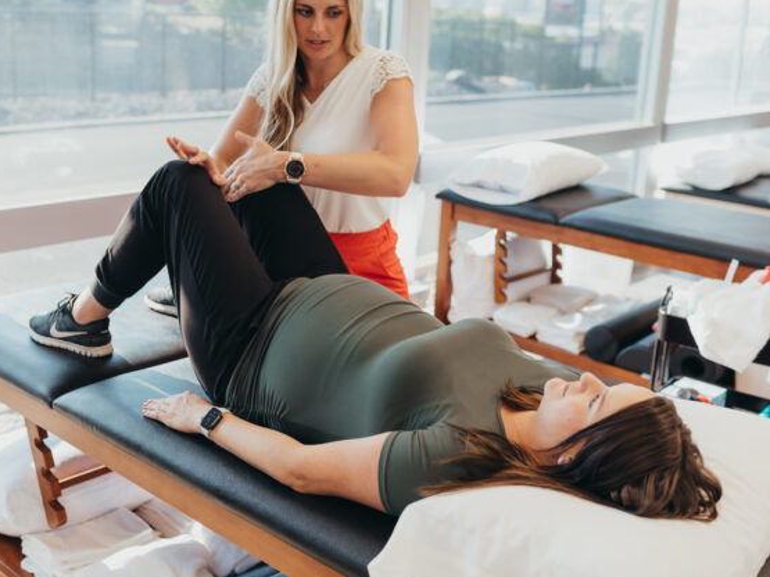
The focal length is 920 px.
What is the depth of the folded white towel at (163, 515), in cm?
196.6
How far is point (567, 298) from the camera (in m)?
3.324
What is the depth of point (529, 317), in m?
3.184
